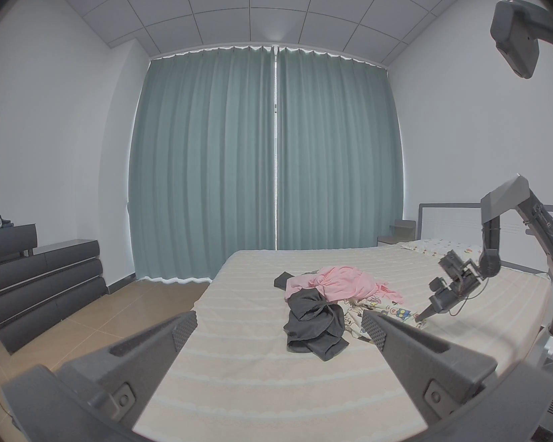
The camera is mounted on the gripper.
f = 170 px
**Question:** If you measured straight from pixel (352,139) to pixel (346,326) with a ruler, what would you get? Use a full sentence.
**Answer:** The distance of pixel (352,139) from pixel (346,326) is about 1.96 metres.

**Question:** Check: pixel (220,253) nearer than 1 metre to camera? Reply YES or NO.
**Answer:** NO

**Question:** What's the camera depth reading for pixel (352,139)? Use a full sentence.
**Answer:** Pixel (352,139) is at a depth of 1.78 metres.

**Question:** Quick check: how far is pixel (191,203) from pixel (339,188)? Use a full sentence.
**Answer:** As the crow flies, pixel (191,203) to pixel (339,188) is 1.58 metres.

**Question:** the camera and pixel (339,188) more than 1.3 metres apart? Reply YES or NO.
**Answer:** YES

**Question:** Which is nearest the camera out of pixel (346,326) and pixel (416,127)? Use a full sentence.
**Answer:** Pixel (346,326) and pixel (416,127) differ in depth, and the closer of them is pixel (346,326).

